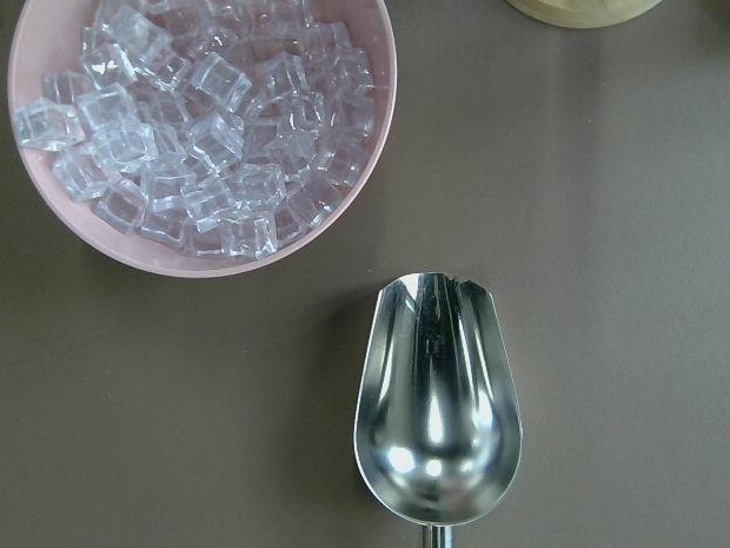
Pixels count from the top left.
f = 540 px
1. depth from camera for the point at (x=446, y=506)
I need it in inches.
~12.5 in
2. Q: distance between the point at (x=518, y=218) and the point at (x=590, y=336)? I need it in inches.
~3.5 in
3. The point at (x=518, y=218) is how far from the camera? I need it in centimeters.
~35.5 cm
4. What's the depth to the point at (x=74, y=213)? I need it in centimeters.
~28.1 cm
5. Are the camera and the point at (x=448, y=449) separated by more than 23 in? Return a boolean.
false
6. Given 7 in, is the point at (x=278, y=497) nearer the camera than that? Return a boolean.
false
